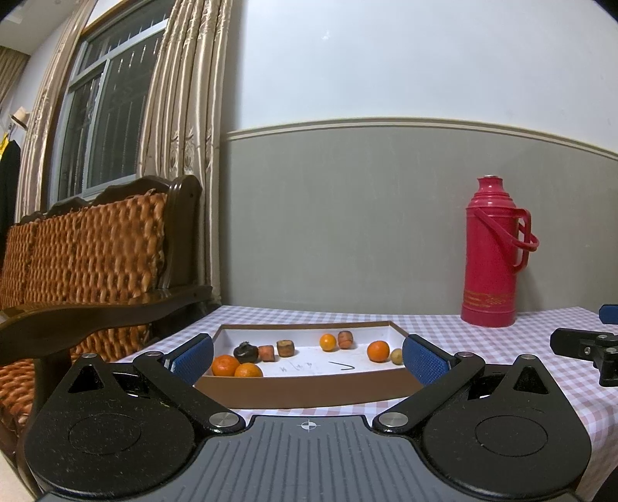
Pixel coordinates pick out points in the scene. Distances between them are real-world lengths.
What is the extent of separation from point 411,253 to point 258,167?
0.529 m

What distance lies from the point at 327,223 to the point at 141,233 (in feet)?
1.801

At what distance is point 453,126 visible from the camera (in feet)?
2.333

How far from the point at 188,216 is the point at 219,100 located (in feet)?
1.353

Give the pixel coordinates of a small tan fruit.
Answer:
[396,356]

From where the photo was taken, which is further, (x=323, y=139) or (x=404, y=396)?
(x=323, y=139)

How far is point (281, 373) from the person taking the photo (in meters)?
0.423

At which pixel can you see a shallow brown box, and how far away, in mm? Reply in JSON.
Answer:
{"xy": [309, 386], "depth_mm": 327}

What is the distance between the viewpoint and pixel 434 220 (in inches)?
29.66

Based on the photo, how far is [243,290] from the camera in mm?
901

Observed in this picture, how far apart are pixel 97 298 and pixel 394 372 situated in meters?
0.872

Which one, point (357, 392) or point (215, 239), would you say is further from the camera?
point (215, 239)

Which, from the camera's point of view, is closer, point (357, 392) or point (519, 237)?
point (357, 392)

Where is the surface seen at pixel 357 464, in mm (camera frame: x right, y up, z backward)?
(10, -39, -47)

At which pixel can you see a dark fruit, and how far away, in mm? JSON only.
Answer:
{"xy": [245, 351], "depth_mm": 450}

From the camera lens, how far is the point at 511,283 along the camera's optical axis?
1.896 ft

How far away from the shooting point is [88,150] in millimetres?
1165

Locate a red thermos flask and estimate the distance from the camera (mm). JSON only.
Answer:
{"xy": [492, 251], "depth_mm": 584}

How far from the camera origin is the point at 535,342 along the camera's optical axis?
45.7cm

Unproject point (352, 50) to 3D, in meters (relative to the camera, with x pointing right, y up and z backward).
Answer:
(0.150, 0.743, -0.779)

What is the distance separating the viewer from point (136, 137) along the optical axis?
1.144 metres
